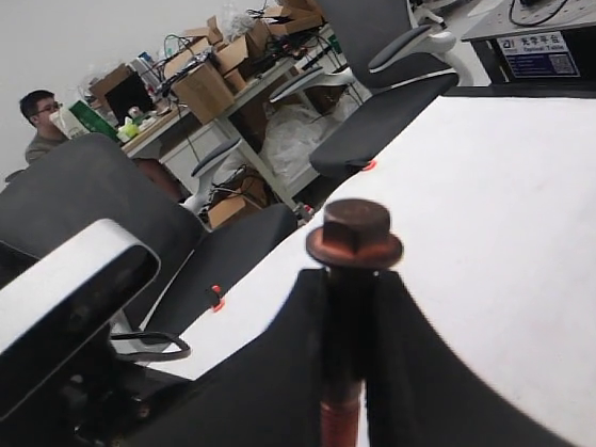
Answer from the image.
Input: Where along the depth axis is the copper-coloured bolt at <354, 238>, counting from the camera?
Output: about 10 centimetres
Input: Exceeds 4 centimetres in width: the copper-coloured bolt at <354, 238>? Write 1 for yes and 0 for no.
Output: 0
